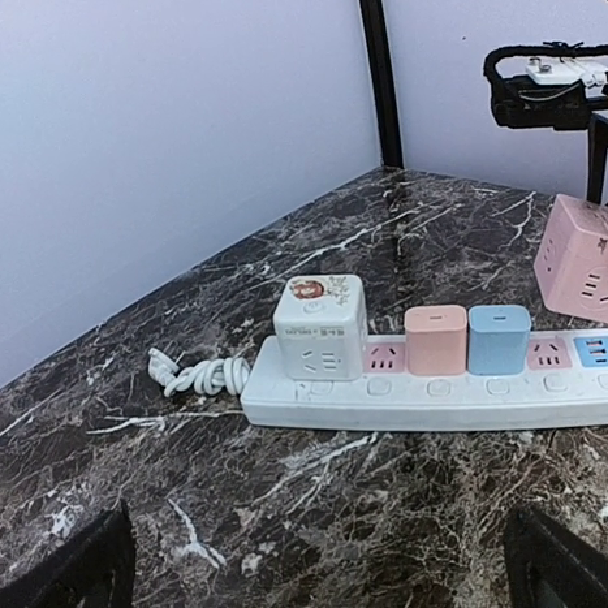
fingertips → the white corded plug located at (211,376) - 278 millimeters
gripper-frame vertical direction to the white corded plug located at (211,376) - down
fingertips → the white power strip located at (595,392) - 253 millimeters
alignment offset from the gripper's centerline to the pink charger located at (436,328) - right by 76 millimeters / down by 44 millimeters
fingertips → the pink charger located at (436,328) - 211 millimeters
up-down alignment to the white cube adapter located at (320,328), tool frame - down by 46 millimeters
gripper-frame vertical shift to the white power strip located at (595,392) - down by 74 millimeters
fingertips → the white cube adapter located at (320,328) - 202 millimeters
